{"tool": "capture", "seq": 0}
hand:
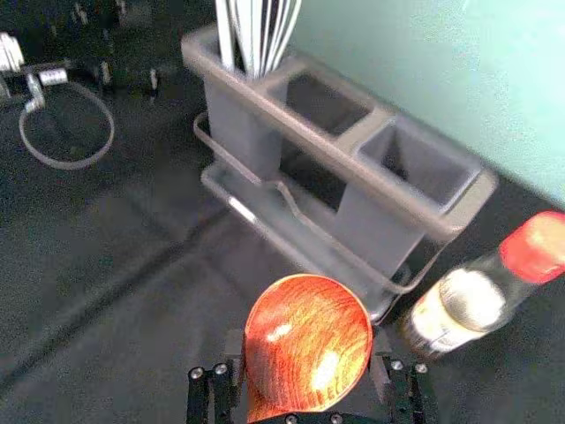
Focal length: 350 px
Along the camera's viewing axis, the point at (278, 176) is 15.1 inches out.
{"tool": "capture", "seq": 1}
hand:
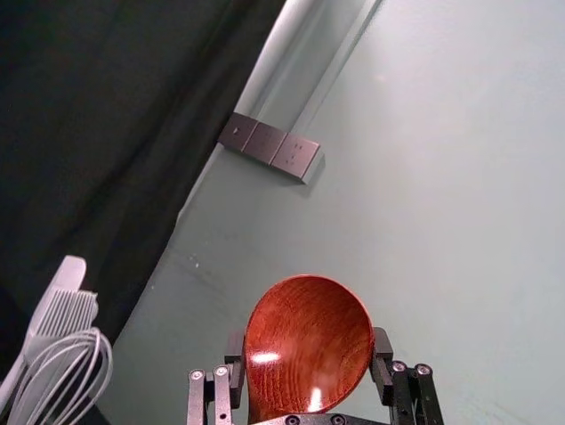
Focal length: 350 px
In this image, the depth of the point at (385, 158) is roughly 28.6 inches.
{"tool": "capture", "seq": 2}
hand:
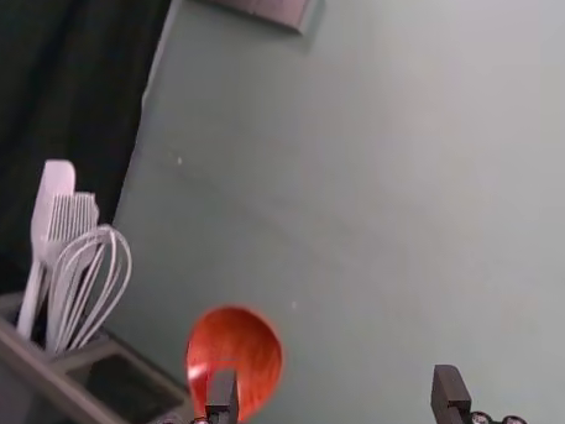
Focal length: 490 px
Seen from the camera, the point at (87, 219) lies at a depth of 13.1 inches.
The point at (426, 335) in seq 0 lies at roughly 10.5 inches from the camera.
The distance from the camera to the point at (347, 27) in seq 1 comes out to 32.9 inches.
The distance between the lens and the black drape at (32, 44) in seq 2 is 31.4 inches.
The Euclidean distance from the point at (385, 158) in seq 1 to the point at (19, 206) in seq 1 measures 29.5 inches.
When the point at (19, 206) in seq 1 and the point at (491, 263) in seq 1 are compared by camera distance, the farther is the point at (19, 206) in seq 1.
